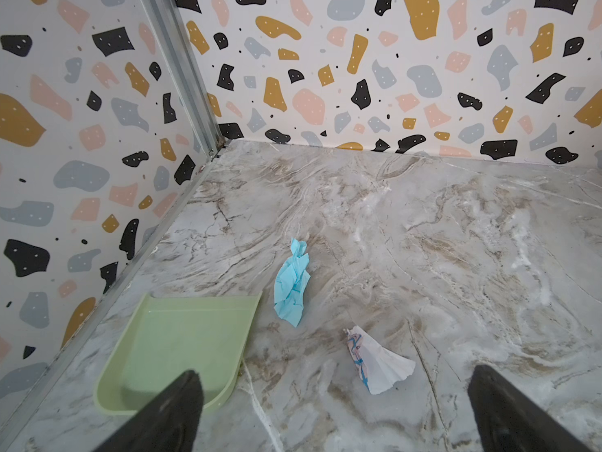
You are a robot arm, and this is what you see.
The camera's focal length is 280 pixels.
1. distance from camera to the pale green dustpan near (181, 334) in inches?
11.2
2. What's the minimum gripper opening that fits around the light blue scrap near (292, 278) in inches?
1.4
